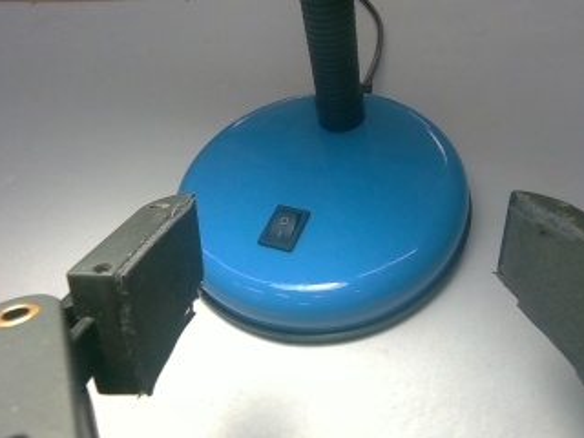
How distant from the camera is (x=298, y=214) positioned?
16.7cm

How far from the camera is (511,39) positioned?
26.3 cm

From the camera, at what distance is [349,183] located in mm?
174

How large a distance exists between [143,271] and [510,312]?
0.137 metres

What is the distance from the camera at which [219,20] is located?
0.353 meters

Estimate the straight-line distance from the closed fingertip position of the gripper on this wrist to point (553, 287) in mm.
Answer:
50

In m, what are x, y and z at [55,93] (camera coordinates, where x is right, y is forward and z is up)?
(-0.180, 0.315, 0.096)

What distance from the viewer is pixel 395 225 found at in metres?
0.157

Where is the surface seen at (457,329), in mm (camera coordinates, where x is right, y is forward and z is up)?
(64, 148, -43)

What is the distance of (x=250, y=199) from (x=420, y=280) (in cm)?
8.0

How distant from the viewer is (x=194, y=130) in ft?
0.841

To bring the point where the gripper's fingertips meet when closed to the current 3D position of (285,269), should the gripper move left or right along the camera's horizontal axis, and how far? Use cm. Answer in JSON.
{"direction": "left", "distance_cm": 2.0}

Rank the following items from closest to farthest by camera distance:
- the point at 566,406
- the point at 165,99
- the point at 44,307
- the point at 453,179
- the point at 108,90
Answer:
the point at 44,307
the point at 566,406
the point at 453,179
the point at 165,99
the point at 108,90

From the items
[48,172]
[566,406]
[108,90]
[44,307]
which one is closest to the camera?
[44,307]

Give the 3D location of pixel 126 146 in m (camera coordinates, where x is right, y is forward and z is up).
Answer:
(-0.103, 0.257, 0.045)

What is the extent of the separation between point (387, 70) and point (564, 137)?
0.117 meters

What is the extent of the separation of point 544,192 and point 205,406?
0.176 metres

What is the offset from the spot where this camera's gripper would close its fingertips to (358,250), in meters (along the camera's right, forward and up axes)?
(0.009, 0.042, -0.004)

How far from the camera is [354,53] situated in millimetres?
175

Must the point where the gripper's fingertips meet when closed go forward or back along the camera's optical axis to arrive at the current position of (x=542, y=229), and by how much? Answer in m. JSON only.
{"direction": "back", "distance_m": 0.030}

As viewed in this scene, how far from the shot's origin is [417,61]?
0.264m

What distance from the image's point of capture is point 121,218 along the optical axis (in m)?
0.218

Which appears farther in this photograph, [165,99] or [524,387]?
[165,99]

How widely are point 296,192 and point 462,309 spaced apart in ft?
0.277

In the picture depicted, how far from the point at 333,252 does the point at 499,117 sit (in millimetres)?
138

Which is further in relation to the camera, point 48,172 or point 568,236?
point 48,172

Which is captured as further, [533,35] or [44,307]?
[533,35]
